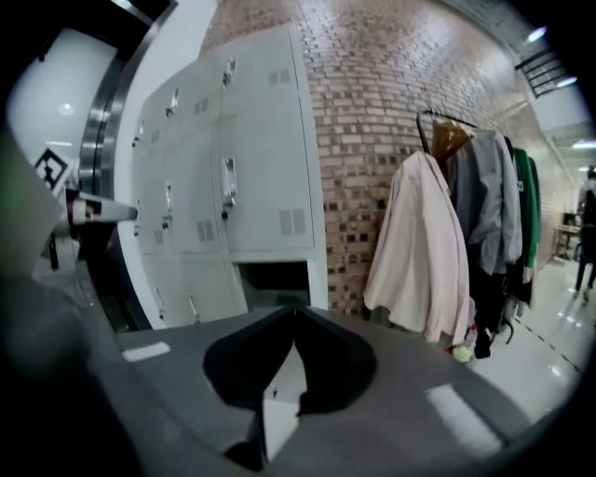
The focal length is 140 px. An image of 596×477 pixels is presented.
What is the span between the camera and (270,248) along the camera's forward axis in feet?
1.293

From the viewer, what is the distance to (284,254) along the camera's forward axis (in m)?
0.393

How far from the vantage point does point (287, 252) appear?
39.1 cm

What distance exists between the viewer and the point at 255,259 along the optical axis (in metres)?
0.406

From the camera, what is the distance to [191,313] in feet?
1.657
